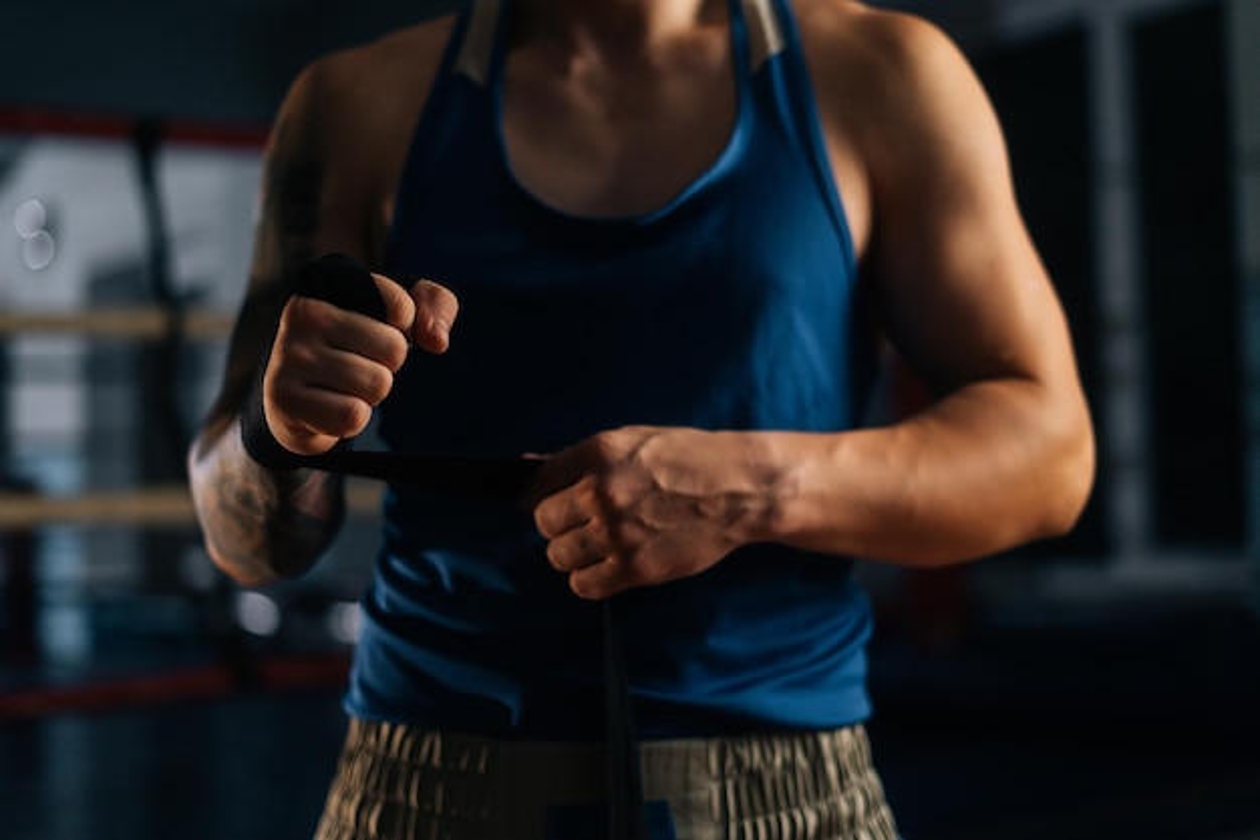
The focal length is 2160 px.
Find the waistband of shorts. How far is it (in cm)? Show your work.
Location: (588, 758)
Opposite edges: (347, 742), (870, 762)
Span in pixels = sqrt((870 - 347)**2 + (762 - 742)**2) = 523 px
Actual span ~ 33.0 cm
Distance from the camera = focal length * actual span / span in pixels = 2160 * 33.0 / 523 = 136.3 cm
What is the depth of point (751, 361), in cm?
138.3
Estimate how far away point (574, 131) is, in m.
1.454
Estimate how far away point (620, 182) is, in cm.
142.4
